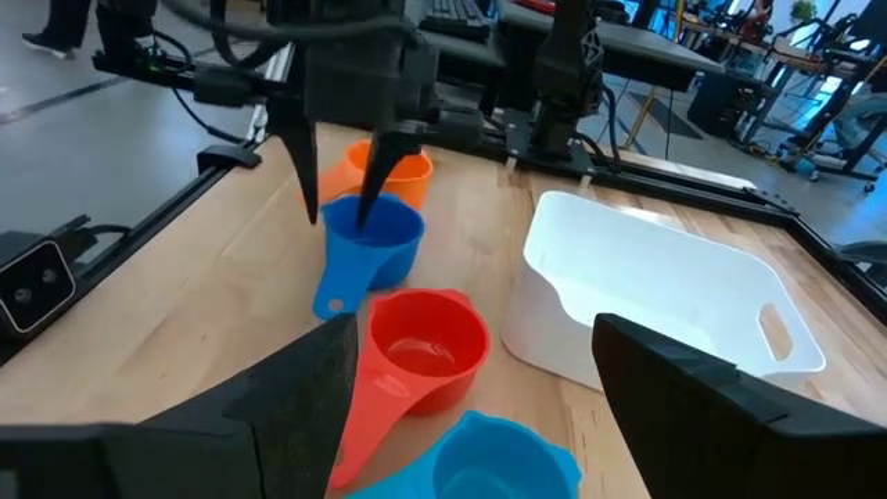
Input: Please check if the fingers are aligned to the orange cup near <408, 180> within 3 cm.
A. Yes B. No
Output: B
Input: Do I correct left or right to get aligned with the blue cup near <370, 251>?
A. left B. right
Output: A
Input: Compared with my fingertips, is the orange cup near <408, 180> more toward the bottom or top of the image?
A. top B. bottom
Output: A
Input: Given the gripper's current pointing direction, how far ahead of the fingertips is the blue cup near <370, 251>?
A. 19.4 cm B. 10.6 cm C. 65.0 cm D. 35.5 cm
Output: A
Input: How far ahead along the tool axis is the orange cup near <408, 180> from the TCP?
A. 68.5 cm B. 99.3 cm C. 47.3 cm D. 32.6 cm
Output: D
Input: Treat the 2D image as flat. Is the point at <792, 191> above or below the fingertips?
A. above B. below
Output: A
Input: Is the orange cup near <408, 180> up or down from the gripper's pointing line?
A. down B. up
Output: A
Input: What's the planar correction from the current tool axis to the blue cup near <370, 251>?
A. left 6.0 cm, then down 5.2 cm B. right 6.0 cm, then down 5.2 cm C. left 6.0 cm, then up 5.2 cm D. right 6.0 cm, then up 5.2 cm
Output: A
